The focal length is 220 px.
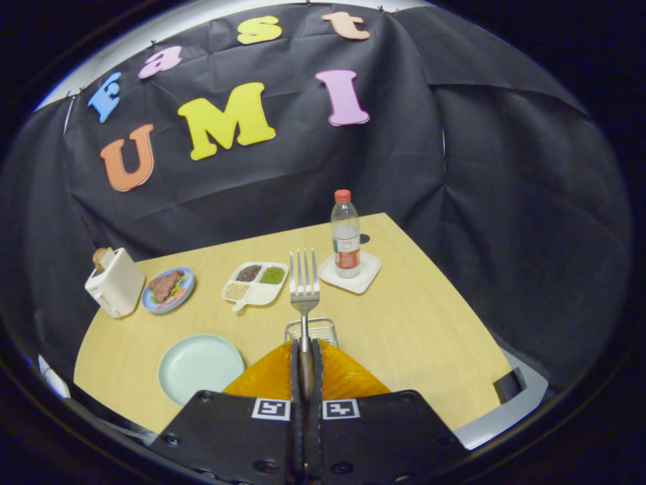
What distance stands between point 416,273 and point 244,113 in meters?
0.859

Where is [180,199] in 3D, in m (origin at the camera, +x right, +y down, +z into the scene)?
(-0.594, -0.215, 0.751)

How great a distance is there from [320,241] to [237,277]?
0.938 feet

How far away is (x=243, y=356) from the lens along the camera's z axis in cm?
33.9

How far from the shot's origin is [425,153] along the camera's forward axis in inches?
31.21

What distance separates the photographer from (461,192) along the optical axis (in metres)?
0.766

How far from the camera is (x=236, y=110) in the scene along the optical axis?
25.12 inches

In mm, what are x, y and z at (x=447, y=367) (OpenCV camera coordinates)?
(216, 240, 260)

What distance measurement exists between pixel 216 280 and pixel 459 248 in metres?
1.016

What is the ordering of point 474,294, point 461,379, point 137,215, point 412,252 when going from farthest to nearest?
point 474,294
point 137,215
point 412,252
point 461,379

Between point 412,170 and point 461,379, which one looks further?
point 412,170

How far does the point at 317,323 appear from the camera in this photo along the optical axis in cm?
40.4

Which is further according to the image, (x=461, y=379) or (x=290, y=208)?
(x=290, y=208)

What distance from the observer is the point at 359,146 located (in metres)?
0.811

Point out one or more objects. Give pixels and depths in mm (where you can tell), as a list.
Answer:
- plate (200, 367): 302 mm
- fork (304, 286)
- wire holder (311, 331)

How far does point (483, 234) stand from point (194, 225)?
4.041ft

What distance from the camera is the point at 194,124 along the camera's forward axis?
0.618 metres

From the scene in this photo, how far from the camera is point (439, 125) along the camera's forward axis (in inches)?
27.40
